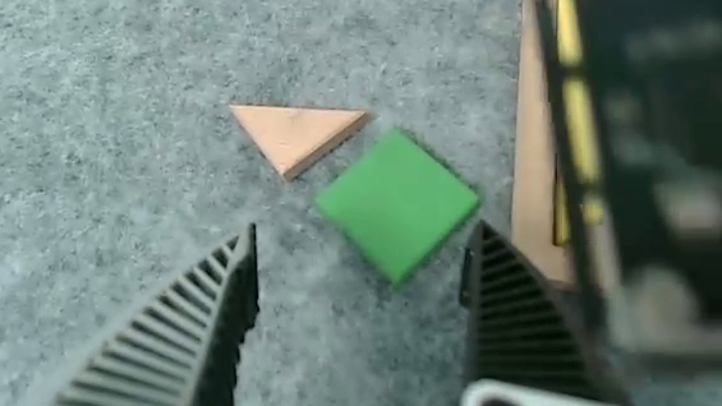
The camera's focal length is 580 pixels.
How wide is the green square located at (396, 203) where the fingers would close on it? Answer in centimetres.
3.4cm
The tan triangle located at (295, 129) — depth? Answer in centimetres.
18.7cm
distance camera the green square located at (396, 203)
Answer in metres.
0.165m
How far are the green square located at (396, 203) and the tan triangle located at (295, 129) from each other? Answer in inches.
1.7in
